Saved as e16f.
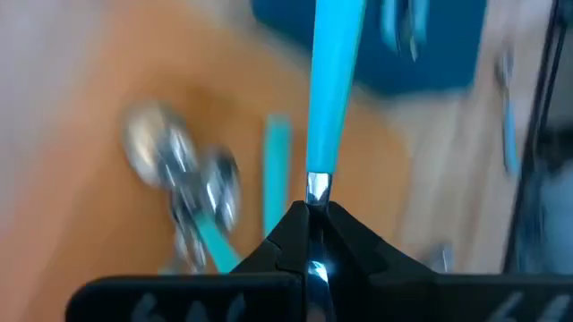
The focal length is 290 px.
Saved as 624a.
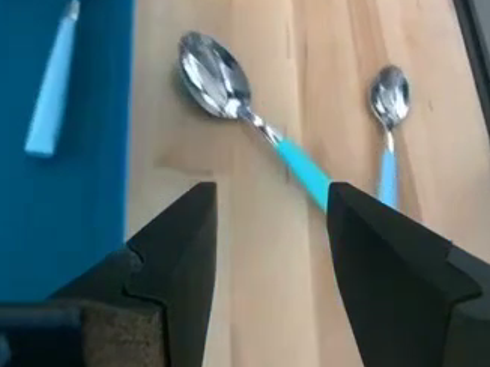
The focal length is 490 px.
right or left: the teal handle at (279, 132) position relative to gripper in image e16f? left
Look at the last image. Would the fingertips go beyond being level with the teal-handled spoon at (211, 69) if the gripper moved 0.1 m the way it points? no
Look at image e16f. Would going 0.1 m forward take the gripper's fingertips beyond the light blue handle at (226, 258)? yes
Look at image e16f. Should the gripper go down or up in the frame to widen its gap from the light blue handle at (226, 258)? up
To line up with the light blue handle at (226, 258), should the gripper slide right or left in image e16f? left
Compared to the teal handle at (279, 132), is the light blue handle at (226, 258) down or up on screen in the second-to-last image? down
